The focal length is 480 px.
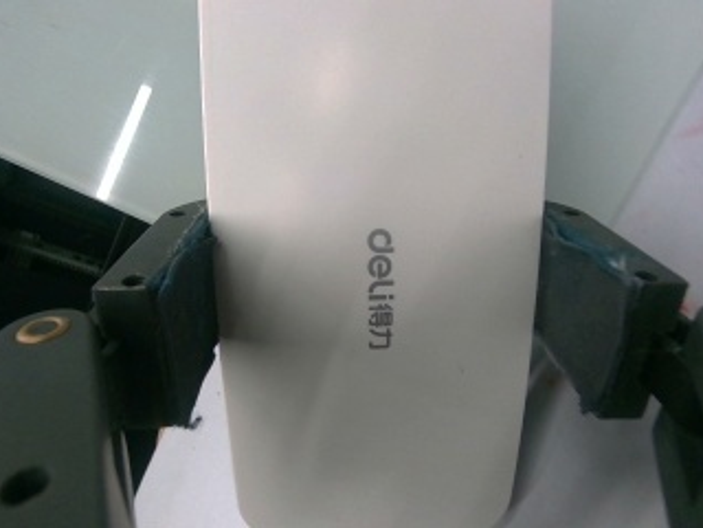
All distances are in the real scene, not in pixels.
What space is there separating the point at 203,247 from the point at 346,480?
63 mm

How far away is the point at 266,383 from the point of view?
10.5cm

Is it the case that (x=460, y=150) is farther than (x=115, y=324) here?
Yes

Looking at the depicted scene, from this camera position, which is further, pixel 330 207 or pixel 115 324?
pixel 330 207

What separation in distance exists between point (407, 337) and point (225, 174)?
5.1 cm

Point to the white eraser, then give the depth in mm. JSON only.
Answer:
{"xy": [374, 265], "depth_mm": 99}

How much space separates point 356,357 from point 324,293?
0.053ft

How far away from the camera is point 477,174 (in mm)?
97

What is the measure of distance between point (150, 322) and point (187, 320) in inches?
0.46

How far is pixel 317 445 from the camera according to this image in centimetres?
10.8

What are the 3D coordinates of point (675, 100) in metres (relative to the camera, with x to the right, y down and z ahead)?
(0.079, -0.040, 0.116)

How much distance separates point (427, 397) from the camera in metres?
0.107

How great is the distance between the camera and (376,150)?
0.095 meters

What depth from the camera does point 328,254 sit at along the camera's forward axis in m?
0.099

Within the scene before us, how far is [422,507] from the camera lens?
0.371 ft

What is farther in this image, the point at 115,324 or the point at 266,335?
the point at 266,335

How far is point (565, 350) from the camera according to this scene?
0.091 meters

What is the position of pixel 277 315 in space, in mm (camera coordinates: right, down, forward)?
(-16, 11, 101)
